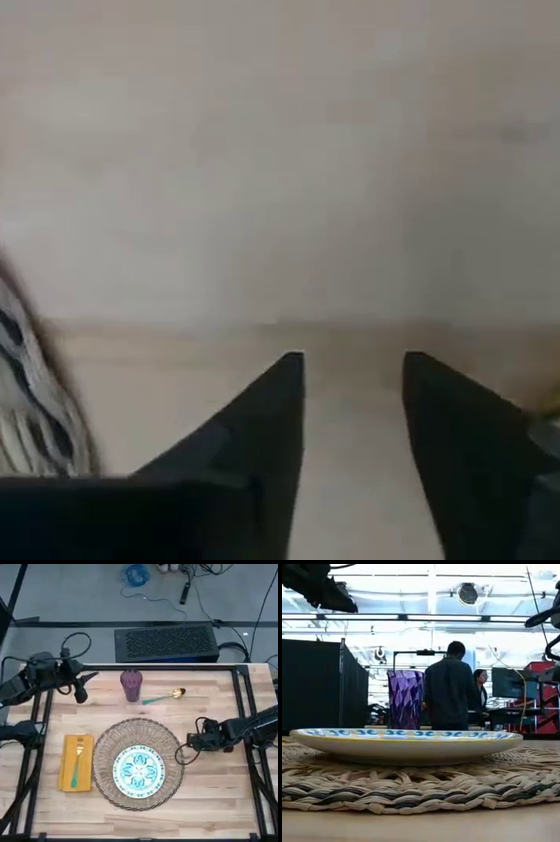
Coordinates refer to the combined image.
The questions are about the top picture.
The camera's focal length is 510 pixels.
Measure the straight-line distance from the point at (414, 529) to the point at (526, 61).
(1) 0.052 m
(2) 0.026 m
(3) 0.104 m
3

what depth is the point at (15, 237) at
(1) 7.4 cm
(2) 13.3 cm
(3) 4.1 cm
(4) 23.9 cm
2

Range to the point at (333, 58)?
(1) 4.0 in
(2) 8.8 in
1

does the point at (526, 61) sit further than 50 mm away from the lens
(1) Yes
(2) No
1

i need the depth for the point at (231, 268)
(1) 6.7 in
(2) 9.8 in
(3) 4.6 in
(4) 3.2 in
3

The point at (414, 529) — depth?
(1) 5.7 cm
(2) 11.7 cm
2

